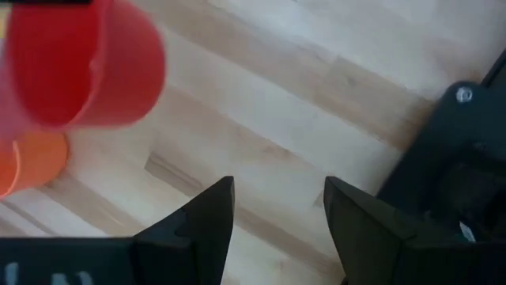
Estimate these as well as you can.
If the red cup at <83, 58> were dragged vertically to the bottom of the photo, would the bottom-right quarter contain it?
=> No
A puck slides from the red cup at <83, 58> horizontally toward the left border of the image. Will it go over the image's central vertical line?
=> No
If the orange cup at <32, 158> swapped spots with whatever lies at the centre of the frame, would the orange cup at <32, 158> head left or right?
=> Right
To set a sponge in the opposite half of the image from the orange cup at <32, 158>, should the robot put it in the left or right half?
=> Right
If a point cloud filter discards everything beyond a cutoff distance, which of the red cup at <83, 58> or the orange cup at <32, 158> could survive while the other is cut?
=> The red cup
If this photo were converted to a disparity image with closer points shown lighter, which would be lighter, the orange cup at <32, 158> or the red cup at <83, 58>?
=> The red cup
